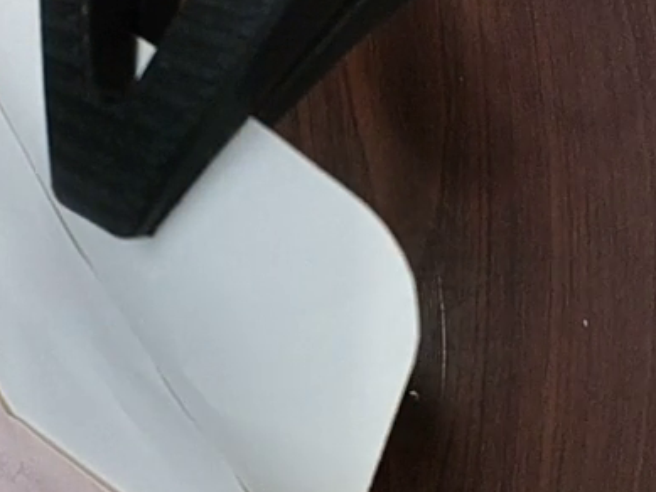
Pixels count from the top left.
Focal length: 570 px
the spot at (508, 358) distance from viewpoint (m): 0.182
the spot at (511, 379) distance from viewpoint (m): 0.182
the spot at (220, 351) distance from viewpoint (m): 0.069
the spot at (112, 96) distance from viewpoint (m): 0.060
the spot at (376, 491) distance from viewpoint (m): 0.174
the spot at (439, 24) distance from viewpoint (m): 0.186
